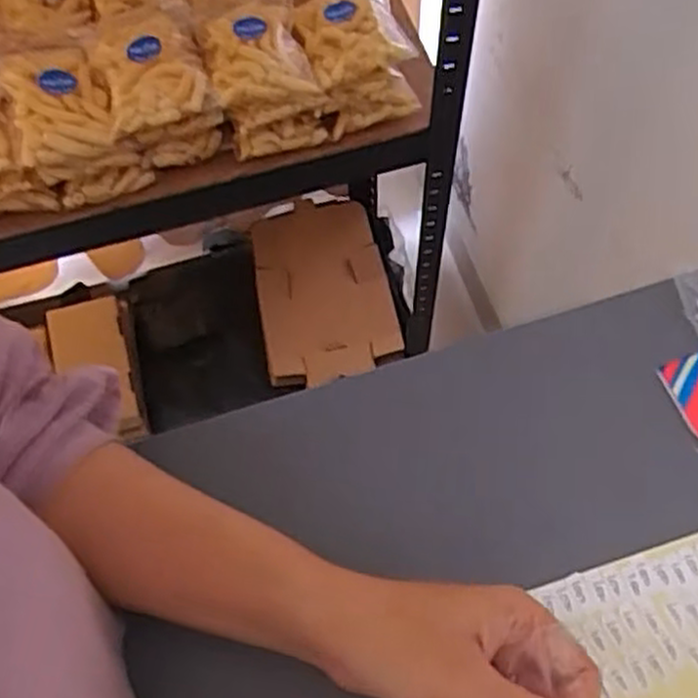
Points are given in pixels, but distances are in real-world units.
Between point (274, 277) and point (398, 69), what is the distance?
2.171ft

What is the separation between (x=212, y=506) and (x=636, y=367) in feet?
0.769

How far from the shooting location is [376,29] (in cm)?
68.9

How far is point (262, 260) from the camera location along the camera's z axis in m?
1.345

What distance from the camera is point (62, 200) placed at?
0.717m

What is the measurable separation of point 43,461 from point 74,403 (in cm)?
3.2

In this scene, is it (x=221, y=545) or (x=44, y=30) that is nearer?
(x=221, y=545)

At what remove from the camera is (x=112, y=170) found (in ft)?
2.302

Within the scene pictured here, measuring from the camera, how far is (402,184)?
1.548m

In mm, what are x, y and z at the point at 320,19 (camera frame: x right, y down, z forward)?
(-24, -303, 721)

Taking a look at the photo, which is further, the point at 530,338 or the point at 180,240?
the point at 180,240

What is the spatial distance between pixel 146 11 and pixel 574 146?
66.9cm

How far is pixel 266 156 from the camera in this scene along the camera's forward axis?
73.2 centimetres

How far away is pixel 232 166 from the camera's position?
73.6 cm

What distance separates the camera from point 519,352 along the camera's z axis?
40.5 cm

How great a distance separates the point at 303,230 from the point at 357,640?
1.130 metres

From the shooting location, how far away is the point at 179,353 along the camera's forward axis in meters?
1.299

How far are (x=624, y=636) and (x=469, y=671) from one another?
0.414 ft

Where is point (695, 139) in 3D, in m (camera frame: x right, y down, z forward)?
(0.486, -0.292, 1.050)

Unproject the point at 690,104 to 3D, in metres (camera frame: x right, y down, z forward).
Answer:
(0.456, -0.323, 1.001)

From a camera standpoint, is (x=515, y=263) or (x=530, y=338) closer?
(x=530, y=338)

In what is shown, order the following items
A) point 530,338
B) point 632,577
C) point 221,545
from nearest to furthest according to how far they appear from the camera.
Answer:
point 221,545 < point 632,577 < point 530,338

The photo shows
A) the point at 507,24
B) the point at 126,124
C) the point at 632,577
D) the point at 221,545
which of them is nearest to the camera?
the point at 221,545
